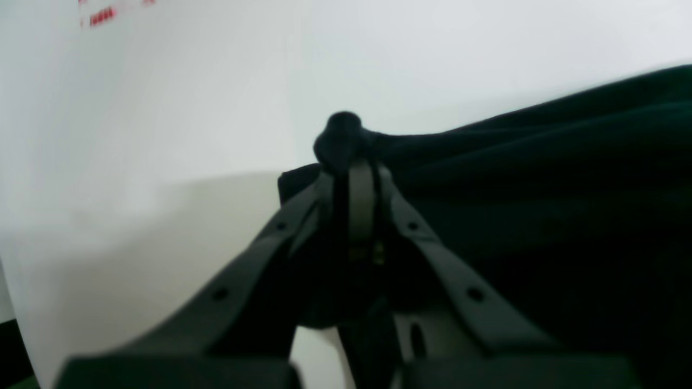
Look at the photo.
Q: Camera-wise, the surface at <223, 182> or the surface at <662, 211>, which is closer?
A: the surface at <662, 211>
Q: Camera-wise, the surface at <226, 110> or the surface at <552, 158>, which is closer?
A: the surface at <552, 158>
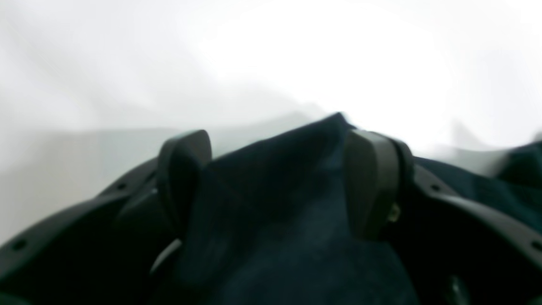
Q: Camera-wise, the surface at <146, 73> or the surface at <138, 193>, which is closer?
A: the surface at <138, 193>
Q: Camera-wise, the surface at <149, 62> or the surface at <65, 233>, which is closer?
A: the surface at <65, 233>
